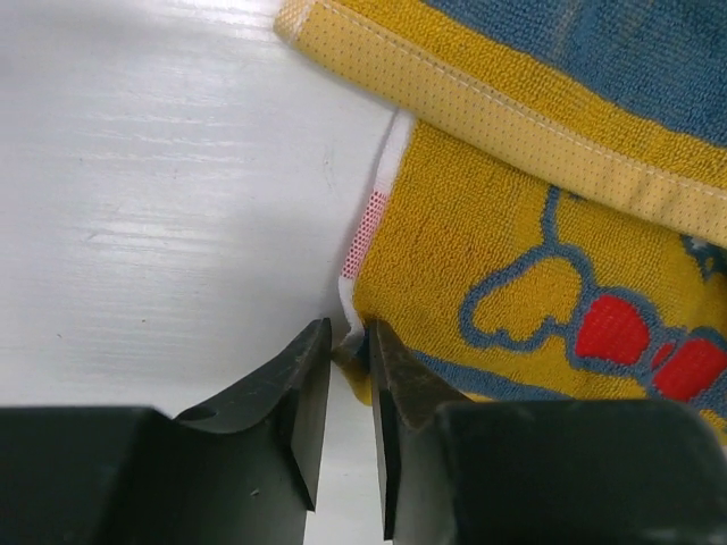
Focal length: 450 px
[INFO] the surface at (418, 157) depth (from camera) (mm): 129
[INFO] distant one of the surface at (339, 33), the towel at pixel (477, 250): towel at pixel (477, 250)
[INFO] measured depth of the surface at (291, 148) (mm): 125
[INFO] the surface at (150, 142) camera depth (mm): 120
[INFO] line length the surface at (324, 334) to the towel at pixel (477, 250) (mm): 54
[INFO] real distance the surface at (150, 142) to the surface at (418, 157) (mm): 74
